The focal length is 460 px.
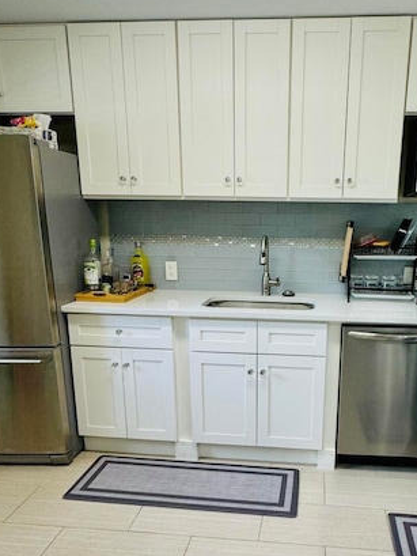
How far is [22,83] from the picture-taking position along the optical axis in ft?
9.72

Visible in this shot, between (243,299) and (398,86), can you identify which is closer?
(398,86)

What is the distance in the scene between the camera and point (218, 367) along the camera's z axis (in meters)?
2.58

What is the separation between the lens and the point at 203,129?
275cm

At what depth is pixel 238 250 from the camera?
3086 mm

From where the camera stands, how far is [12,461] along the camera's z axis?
279 centimetres

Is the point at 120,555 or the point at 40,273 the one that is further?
the point at 40,273

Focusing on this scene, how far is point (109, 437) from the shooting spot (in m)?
2.81

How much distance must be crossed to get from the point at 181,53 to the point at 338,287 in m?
1.64

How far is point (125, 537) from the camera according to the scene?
2.05 m

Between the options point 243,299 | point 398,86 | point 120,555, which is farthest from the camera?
point 243,299

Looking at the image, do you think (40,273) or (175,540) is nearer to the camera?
(175,540)

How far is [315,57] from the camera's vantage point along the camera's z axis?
8.40 feet

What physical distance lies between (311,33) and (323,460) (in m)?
2.35

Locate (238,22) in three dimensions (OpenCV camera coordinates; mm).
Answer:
(193, -1342, 2647)

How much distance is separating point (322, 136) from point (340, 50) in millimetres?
431

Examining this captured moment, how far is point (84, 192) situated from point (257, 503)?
204 centimetres

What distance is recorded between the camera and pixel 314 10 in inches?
97.9

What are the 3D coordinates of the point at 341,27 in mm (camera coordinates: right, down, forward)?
(727, -1295, 2513)

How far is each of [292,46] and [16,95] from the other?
1600 millimetres

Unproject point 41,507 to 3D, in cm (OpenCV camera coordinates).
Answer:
(-83, 118, 232)

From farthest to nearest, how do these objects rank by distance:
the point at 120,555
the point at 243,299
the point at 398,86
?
the point at 243,299 > the point at 398,86 > the point at 120,555

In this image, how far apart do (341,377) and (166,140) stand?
168 cm
